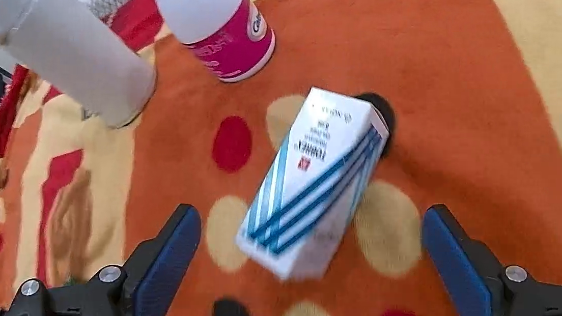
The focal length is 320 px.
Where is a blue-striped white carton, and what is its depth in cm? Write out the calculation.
Position in the image: (315, 185)
Edge pixels: (271, 271), (358, 98)
Size in the image = √((358 - 271)² + (271 - 98)²) = 194 px
Physical size ≈ 7.2 cm
Distance from the camera = focal length × physical size / size in the image = 320 × 7.2 / 194 = 11.9 cm
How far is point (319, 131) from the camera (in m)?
0.12
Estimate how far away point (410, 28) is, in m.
0.16
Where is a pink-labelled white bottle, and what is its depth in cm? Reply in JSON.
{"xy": [208, 7], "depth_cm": 15.4}
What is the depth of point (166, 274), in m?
0.08
